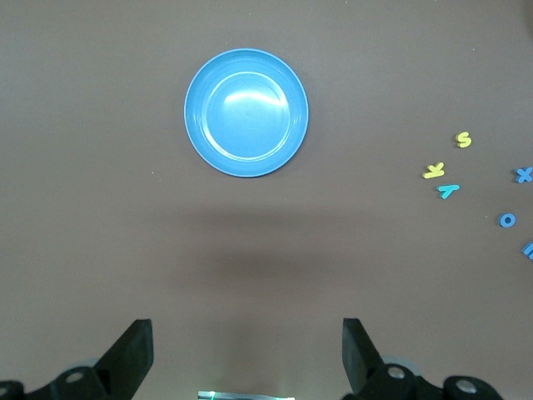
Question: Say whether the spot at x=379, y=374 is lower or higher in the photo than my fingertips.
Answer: In the photo, the spot at x=379, y=374 appears lower than the fingertips.

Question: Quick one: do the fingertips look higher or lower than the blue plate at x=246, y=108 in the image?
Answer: The fingertips are lower in the image.

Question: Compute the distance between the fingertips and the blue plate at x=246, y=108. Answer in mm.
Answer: 422 millimetres in a straight line.

